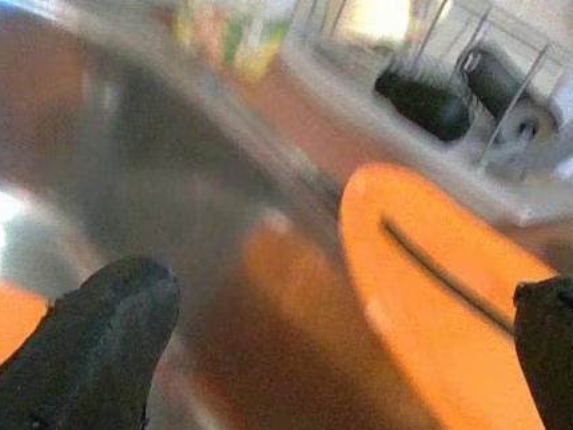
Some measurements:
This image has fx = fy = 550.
how far away is the spot at <374, 24> from the spot at <367, 51>
A: 0.024 meters B: 0.012 meters
A
how far away is the spot at <508, 208> from the spot at <246, 39>
A: 0.106 meters B: 0.225 meters C: 0.050 meters
B
how far away is the spot at <195, 50> from the spot at <217, 92>
A: 0.066 meters B: 0.112 meters
A
